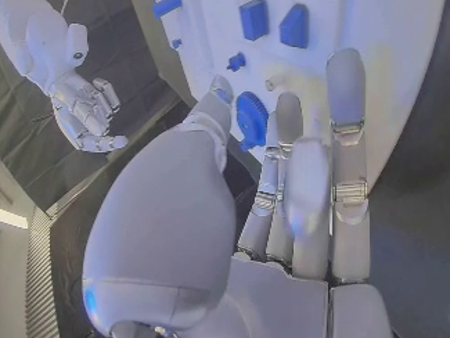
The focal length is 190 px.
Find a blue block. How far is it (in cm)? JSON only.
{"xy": [294, 28], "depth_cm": 9.9}
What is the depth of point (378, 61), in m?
0.083
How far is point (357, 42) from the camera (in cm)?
8.8
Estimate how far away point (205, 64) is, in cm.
27.0
